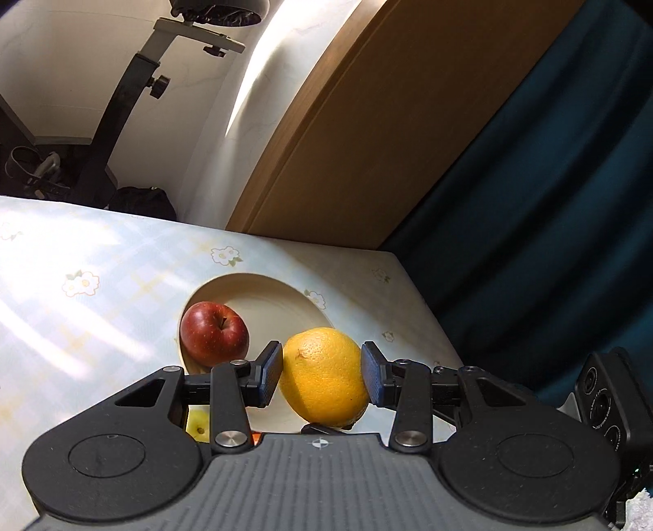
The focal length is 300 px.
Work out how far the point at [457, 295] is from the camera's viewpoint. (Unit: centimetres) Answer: The depth is 59 cm.
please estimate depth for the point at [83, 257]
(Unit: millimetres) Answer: Approximately 259 mm.
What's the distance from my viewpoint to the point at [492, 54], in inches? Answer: About 12 in.
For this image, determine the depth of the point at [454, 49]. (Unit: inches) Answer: Somewhere near 12 in.
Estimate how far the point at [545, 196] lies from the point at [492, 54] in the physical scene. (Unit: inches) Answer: Looks like 11 in.
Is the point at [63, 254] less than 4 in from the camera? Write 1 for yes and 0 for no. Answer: 0
